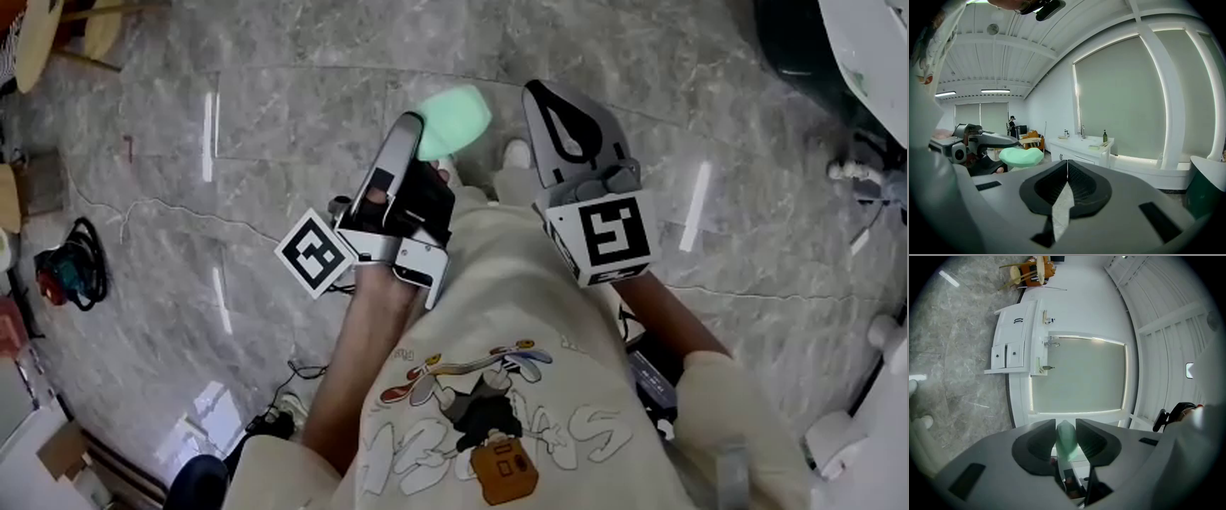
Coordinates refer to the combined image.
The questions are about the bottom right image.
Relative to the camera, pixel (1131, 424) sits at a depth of 4 feet.
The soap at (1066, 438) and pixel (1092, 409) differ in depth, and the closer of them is the soap at (1066, 438).
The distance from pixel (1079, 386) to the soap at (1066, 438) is 5 feet.
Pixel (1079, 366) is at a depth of 5 feet.
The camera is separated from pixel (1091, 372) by 5 feet.
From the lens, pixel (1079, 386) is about 5 feet away.
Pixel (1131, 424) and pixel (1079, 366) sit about 6 feet from each other.
